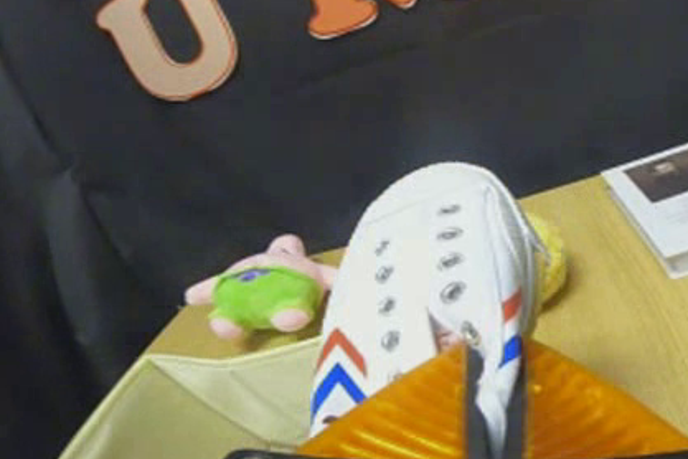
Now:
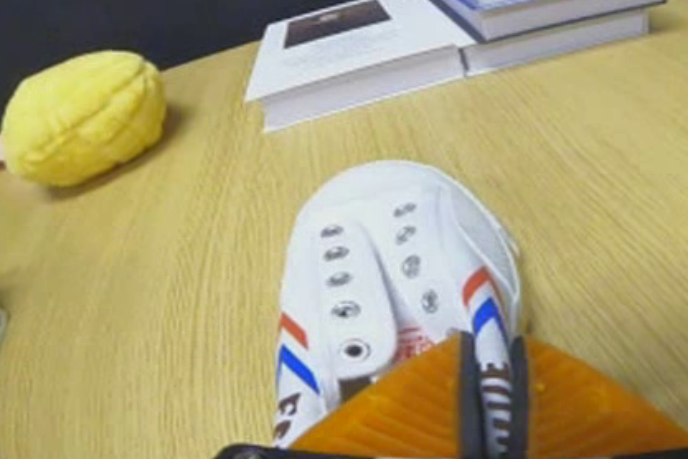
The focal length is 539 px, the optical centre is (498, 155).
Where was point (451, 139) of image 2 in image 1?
out of view
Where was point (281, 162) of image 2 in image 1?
out of view
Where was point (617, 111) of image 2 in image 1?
out of view
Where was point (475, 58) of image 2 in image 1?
out of view
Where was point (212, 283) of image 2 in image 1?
out of view
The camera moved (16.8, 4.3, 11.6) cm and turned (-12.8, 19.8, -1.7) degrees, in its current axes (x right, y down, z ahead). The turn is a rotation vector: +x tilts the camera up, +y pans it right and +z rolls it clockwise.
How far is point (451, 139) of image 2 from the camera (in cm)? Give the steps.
Same point in image 1: out of view, so can't triangulate
Estimated depth ≈ 34.0 cm
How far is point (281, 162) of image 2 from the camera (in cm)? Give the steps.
Same point in image 1: out of view, so can't triangulate
Estimated depth ≈ 35.0 cm
